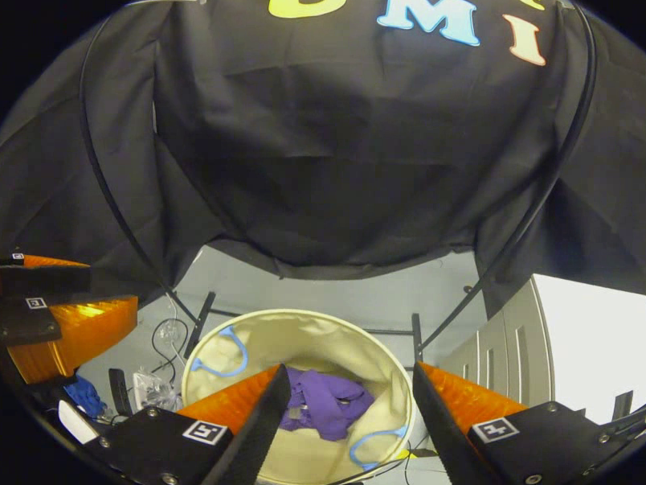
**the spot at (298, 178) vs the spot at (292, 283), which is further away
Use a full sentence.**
Of the spot at (298, 178) and the spot at (292, 283), the one farther from the camera is the spot at (292, 283).

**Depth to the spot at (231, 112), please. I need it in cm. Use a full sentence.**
Along the camera's viewing axis, the spot at (231, 112) is 66.5cm out.

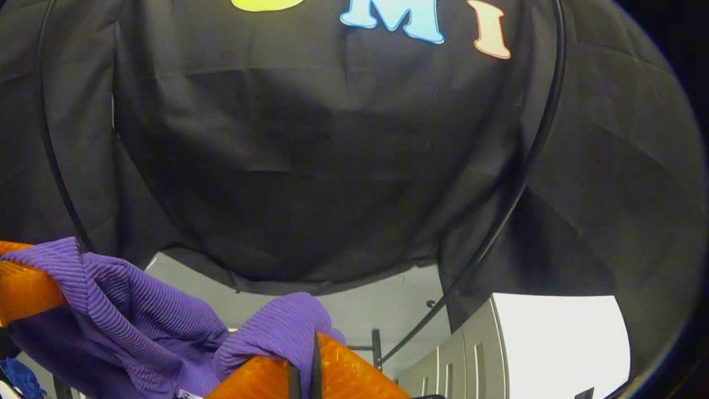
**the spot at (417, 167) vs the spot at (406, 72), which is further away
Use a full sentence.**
Of the spot at (417, 167) and the spot at (406, 72), the one farther from the camera is the spot at (417, 167).

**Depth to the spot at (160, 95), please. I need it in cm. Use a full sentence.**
Along the camera's viewing axis, the spot at (160, 95) is 63.4cm out.

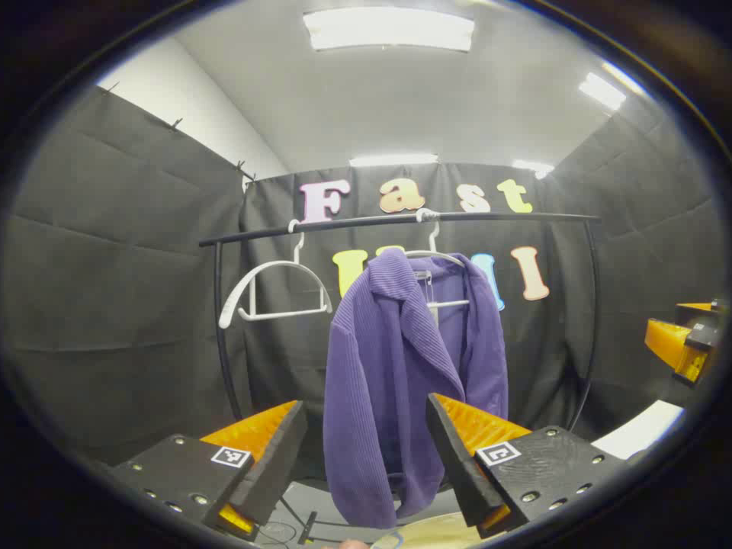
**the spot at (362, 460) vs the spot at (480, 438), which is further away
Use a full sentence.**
Of the spot at (362, 460) and the spot at (480, 438), the one farther from the camera is the spot at (362, 460).

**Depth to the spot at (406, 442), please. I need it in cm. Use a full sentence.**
Along the camera's viewing axis, the spot at (406, 442) is 27.4cm out.

